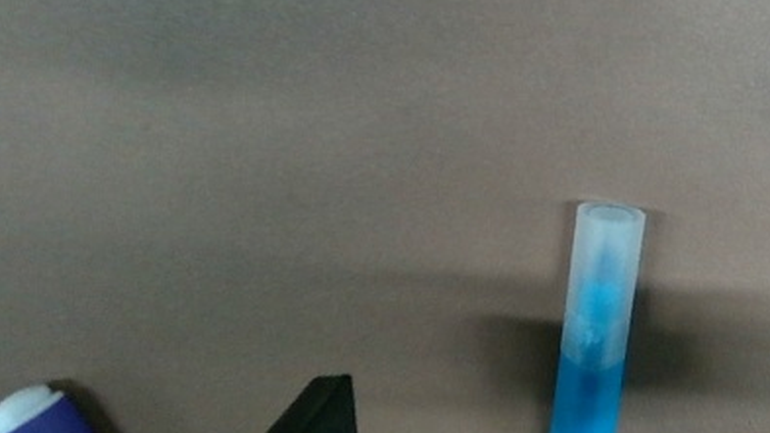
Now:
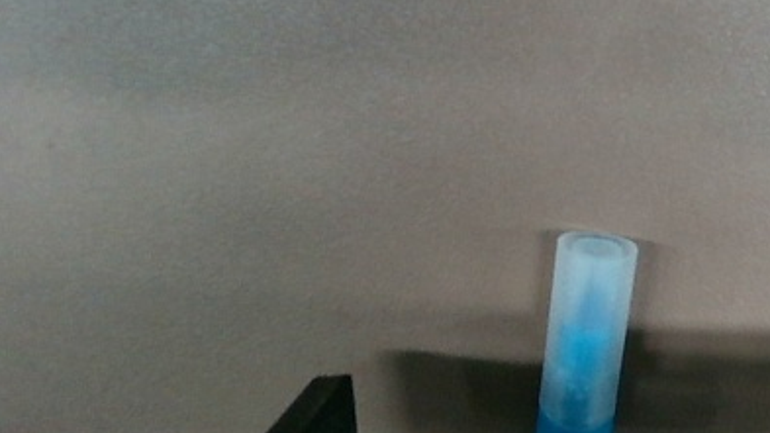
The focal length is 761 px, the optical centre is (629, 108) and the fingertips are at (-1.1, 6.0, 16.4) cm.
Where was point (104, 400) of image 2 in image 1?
[186, 347]
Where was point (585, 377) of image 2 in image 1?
[600, 324]
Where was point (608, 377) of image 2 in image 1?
[620, 325]
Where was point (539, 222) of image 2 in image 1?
[561, 193]
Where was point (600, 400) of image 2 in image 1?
[613, 345]
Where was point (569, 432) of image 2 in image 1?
[586, 372]
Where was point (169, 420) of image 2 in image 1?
[240, 365]
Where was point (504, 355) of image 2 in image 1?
[530, 307]
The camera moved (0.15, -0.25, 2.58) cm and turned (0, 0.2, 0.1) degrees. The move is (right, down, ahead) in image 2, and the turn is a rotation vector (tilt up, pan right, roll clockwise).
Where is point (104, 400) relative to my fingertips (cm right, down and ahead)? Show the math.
In image 1: (186, 347)
Lens distortion: small
With the camera's turn undone = (186, 347) rotated by (0, -0.2, -0.1) degrees = (183, 348)
Parallax in x = 183 - 104 = 79 px
Pixels from centre = 183 - 629 = -446 px
Depth = (focal length × move right - pixels from centre × move ahead) / parallax = (761 × 0.15 - (-446) × 2.58) / 79 = (114.15 - (-1150.68)) / 79 = 1264.83 / 79 = 16.0 cm
Right of the camera ≈ -11.2 cm
Down from the camera ≈ 6.2 cm
Offset = (right, down, depth) - fingertips = (-11.2, 6.2, 16.0) - (-1.1, 6.0, 16.4) = (-10.1, 0.2, -0.4) cm
Between the fingers? no
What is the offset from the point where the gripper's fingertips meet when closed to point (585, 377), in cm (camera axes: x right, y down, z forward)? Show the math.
In image 1: (600, 324)
Lens distortion: small
With the camera's turn undone = (600, 324) rotated by (0, -0.2, -0.1) degrees = (598, 324)
Parallax in y = 324 - 377 = -53 px
Pixels from centre = 324 - 108 = 216 px
Depth = (focal length × move down - pixels from centre × move ahead) / parallax = (761 × (-0.25) - 216 × 2.58) / (-53) = (-190.25 - 557.28) / (-53) = -747.53 / (-53) = 14.1 cm
Right of the camera = (x - centre x) × depth / focal length = (585 - 629) × 14.1 / 761 = -0.8 cm
Down from the camera = (y - centre y) × depth / focal length = (377 - 108) × 14.1 / 761 = 5.0 cm
Offset = (right, down, depth) - fingertips = (-0.8, 5.0, 14.1) - (-1.1, 6.0, 16.4) = (0.3, -1.0, -2.3) cm
Between the fingers? maybe
